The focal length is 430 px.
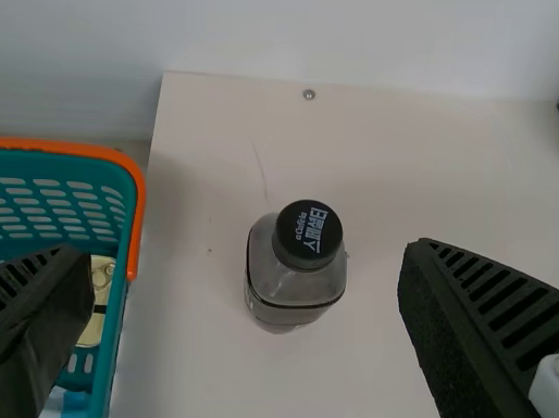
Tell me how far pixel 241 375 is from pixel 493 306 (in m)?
0.306

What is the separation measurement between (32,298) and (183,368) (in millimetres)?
293

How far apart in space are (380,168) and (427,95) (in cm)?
13.2

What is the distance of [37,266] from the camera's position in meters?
0.098

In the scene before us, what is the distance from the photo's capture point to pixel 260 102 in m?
0.489

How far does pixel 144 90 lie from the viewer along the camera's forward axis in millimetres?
516

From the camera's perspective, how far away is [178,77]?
1.617ft

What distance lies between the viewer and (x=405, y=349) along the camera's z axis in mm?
383

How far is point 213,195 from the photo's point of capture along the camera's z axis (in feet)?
1.411

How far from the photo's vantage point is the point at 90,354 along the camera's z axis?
0.466m

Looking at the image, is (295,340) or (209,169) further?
(209,169)

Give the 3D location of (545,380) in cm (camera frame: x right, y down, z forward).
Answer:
(4.0, 2.6, 6.4)

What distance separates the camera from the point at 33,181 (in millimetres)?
417

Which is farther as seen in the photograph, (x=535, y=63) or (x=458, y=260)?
(x=535, y=63)

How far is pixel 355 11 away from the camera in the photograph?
42.1cm

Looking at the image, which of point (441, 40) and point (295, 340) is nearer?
point (295, 340)

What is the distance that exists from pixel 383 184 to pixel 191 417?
294 mm

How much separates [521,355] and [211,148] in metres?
0.409

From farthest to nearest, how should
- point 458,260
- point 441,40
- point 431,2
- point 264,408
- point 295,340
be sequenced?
point 441,40
point 431,2
point 295,340
point 264,408
point 458,260

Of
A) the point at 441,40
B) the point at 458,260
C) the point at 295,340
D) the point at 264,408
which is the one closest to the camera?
the point at 458,260

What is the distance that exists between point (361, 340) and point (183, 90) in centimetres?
33.1

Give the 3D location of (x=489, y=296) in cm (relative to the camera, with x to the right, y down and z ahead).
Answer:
(4.3, 1.8, 8.7)

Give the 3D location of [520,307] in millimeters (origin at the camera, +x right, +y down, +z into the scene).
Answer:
(48, 20, 84)
